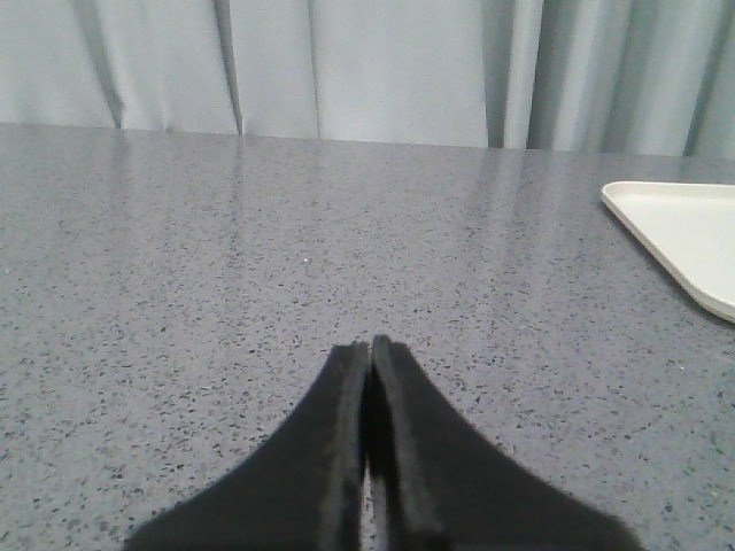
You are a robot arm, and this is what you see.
Tell me if the surface at [94, 494] is nearer to the camera than 300 mm. Answer yes or no.
Answer:
Yes.
Tell me if the surface at [628, 134] is nearer to the camera than 400 mm. Answer yes or no.
Answer:
No.
Tell me if the surface at [504, 347] is nearer to the camera than 400 mm. Answer yes or no.
Answer:
Yes.
Tell me if the surface at [717, 408] is nearer to the camera than 460 mm. Answer yes or no.
Answer:
Yes.
Tell me if the surface at [219, 282] is nearer to the camera than 200 mm. Answer yes or no.
Answer:
No.
Tell me if the surface at [231, 363] is nearer to the camera than 140 mm. Answer yes or no.
Answer:
No.
What depth does the camera see the surface at [248, 454] at? In millimetres, please. Tell me briefly.
Answer:
The camera is 210 mm from the surface at [248, 454].
